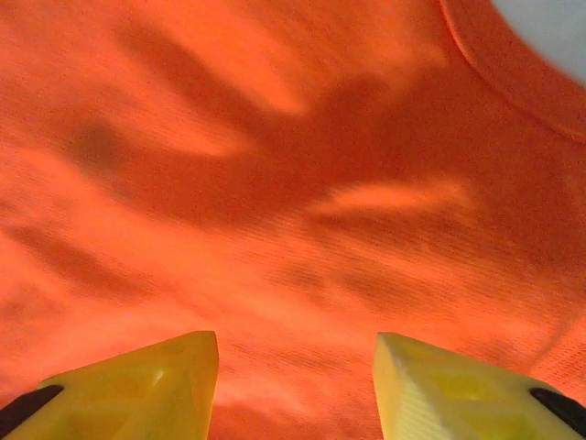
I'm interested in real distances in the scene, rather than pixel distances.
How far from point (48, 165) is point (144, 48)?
0.067 metres

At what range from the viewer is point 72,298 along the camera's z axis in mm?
167

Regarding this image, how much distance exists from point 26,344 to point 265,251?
152mm

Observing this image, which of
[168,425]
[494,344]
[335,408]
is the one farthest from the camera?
[335,408]

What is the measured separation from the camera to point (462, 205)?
0.112 meters

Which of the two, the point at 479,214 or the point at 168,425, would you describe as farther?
the point at 479,214

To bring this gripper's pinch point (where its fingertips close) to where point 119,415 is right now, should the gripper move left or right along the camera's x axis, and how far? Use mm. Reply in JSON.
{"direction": "left", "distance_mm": 30}

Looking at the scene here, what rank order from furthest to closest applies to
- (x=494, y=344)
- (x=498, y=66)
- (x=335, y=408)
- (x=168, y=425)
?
(x=335, y=408)
(x=494, y=344)
(x=498, y=66)
(x=168, y=425)

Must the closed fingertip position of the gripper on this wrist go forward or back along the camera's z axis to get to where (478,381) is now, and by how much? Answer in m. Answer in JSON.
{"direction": "back", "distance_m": 0.024}

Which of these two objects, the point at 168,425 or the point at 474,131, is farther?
the point at 474,131

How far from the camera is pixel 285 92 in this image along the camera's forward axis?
11.3cm

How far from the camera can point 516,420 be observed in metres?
0.058

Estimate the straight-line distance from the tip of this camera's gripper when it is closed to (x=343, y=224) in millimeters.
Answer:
47

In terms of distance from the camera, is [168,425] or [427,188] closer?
[168,425]

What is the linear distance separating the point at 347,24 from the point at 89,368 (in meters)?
0.106

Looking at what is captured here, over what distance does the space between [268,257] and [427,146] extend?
6.6cm

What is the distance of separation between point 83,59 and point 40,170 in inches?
2.06

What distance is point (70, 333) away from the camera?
0.177 metres

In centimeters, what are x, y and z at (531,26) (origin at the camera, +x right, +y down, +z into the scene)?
(6.2, -5.0, 9.1)

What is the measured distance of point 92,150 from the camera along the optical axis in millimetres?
137

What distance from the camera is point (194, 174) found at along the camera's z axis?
131mm

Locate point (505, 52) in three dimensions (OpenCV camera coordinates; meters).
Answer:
(0.057, -0.045, 0.095)

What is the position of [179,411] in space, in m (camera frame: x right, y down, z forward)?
(-0.021, 0.035, 0.066)

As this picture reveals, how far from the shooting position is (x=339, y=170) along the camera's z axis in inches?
4.64

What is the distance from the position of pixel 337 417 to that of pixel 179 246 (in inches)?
3.95

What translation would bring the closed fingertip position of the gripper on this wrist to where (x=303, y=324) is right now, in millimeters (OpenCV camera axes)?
(3, 7, 47)

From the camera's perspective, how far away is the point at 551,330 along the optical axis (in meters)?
0.118
